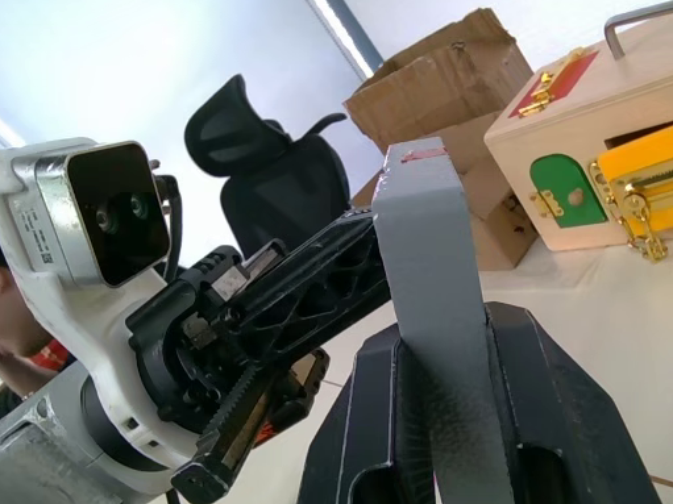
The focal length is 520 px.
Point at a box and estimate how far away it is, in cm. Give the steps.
Position in the image: (460, 74)
Edge pixels: (362, 129), (515, 44)
Apparent span = sqrt((515 - 362)**2 + (129 - 44)**2) = 175 px
True span ~ 19.9 cm
Distance = focal length * true span / apparent span = 520 * 19.9 / 175 = 59.1 cm
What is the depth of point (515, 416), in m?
0.07
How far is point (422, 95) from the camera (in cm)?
51.7
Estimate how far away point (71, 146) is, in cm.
14.4
